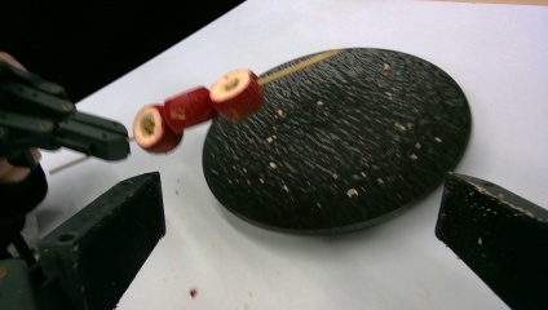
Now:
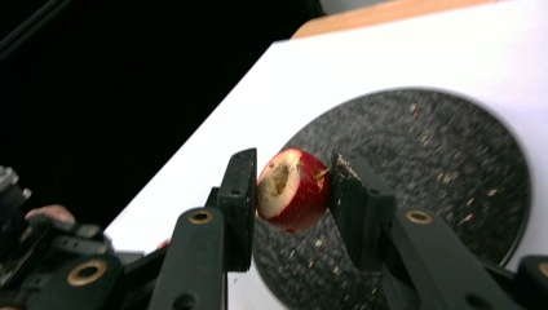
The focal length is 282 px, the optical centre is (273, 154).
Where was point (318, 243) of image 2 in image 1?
[271, 165]
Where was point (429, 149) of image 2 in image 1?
[392, 103]
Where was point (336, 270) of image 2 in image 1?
[285, 187]
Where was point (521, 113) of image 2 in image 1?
[471, 91]
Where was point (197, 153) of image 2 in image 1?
[154, 77]
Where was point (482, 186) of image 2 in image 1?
[430, 134]
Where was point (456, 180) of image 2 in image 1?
[410, 128]
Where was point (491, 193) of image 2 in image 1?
[437, 140]
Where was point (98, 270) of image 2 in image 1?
on the gripper
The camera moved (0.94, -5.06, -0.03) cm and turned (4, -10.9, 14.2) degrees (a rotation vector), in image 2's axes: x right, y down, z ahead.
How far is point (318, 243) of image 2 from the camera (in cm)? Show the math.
Same point in image 1: (271, 165)
Lens distortion: small
With the camera's turn undone = (271, 165) rotated by (-4, 10.9, -14.2) degrees = (330, 178)
Parallax in y = 178 - 243 = -65 px
Pixels from centre = 178 - 154 = 24 px
Depth = (focal length · move down - pixels from centre · move ahead) / parallax = (282 · (-5.06) - 24 · (-0.03)) / (-65) = (-1426.92 - (-0.72)) / (-65) = -1426.2 / (-65) = 21.9 cm
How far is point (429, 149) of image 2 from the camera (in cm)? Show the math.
Same point in image 1: (392, 103)
Lens distortion: small
With the camera's turn undone = (392, 103) rotated by (-4, 10.9, -14.2) degrees = (443, 82)
Parallax in y = 82 - 149 = -67 px
Pixels from centre = 82 - 154 = -72 px
Depth = (focal length · move down - pixels from centre · move ahead) / parallax = (282 · (-5.06) - (-72) · (-0.03)) / (-67) = (-1426.92 - 2.16) / (-67) = -1429.08 / (-67) = 21.3 cm
